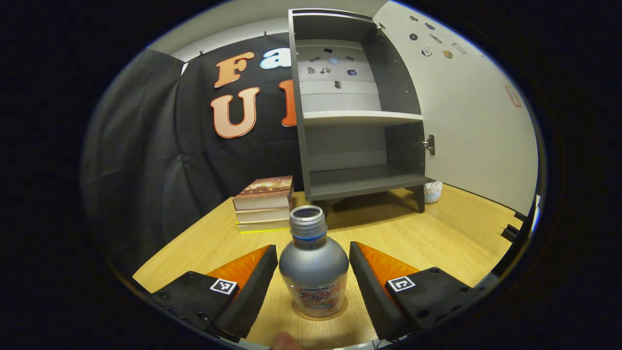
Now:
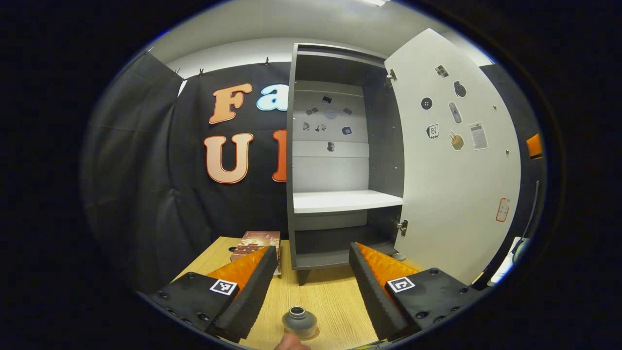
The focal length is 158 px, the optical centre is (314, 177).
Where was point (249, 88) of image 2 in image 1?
[251, 55]
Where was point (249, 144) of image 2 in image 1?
[255, 96]
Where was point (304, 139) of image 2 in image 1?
[311, 80]
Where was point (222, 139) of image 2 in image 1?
[228, 97]
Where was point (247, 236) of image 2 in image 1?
[256, 182]
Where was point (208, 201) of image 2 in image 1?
[216, 160]
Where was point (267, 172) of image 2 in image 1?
[276, 119]
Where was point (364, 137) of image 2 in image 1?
[370, 77]
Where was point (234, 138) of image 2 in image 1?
[240, 94]
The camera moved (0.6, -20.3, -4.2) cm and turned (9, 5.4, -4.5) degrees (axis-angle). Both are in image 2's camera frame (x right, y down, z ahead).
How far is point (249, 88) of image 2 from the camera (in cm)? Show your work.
Same point in image 1: (251, 55)
Lens distortion: too large to triangulate
Depth by eye ≈ 80.0 cm
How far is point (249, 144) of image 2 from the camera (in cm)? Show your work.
Same point in image 1: (255, 96)
Lens distortion: too large to triangulate
Depth by eye ≈ 81.9 cm
